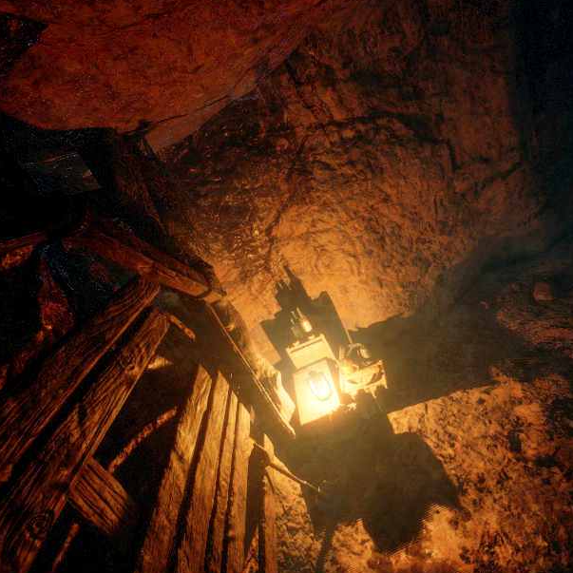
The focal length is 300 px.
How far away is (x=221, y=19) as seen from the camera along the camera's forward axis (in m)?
1.89

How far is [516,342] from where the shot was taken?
444 centimetres

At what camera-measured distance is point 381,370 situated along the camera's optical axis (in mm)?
4276

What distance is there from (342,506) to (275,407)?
1299 millimetres

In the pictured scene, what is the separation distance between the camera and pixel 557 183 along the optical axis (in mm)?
5135

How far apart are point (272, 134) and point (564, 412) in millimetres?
4825

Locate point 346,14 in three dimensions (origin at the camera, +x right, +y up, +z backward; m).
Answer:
(0.61, 2.80, -3.10)

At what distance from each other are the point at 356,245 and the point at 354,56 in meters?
2.52

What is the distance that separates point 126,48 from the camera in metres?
1.75

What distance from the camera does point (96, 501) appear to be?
57.5 inches

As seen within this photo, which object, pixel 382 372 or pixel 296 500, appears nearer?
pixel 296 500

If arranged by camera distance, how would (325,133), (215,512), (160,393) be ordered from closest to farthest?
(215,512), (160,393), (325,133)

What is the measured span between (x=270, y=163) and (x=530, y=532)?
16.3ft

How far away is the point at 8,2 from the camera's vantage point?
104cm

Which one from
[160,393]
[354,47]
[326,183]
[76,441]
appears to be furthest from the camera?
[326,183]

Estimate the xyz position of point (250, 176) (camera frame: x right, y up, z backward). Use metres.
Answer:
(-0.57, 1.72, -4.72)

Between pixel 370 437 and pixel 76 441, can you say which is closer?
pixel 76 441

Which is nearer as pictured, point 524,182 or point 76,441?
point 76,441

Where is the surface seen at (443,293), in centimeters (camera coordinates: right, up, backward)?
(283, -12, -556)

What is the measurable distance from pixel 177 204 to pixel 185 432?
7.59ft

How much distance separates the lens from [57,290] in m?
2.36

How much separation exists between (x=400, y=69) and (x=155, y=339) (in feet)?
15.0

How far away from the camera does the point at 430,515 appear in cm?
299
